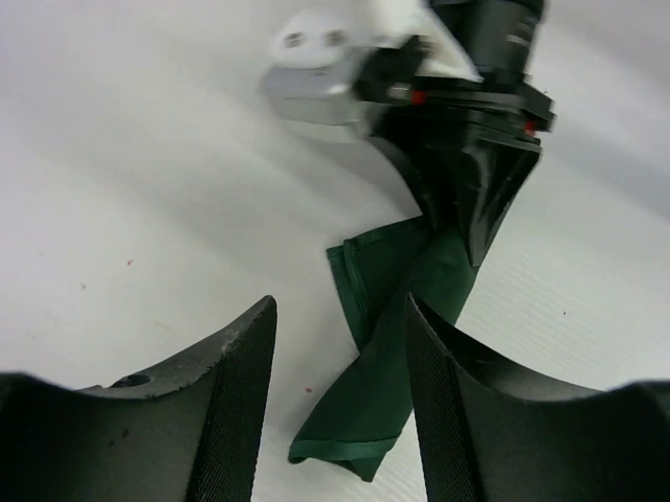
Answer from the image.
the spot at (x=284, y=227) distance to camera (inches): 11
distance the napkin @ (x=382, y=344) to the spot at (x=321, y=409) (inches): 2
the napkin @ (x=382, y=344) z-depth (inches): 9
